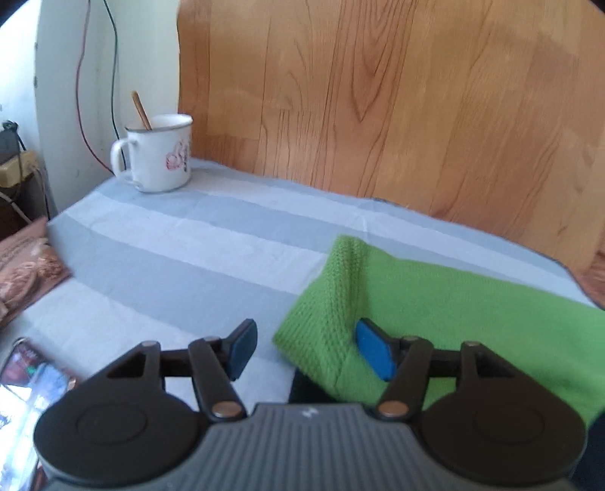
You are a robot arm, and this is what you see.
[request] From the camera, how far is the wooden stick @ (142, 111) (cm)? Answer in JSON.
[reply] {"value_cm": 29.2}
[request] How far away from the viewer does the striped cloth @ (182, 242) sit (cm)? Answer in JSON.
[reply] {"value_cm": 23.9}
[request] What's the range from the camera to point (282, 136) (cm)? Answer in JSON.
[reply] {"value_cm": 36.5}
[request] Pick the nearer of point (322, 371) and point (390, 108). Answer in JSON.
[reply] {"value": "point (322, 371)"}
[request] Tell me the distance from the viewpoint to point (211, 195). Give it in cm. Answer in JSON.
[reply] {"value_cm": 31.4}
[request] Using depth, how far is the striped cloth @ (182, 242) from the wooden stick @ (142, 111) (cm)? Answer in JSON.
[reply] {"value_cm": 21.5}
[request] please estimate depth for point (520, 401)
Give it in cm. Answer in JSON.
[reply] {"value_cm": 5.0}
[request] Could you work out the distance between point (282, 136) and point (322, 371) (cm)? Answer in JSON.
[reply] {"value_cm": 32.2}
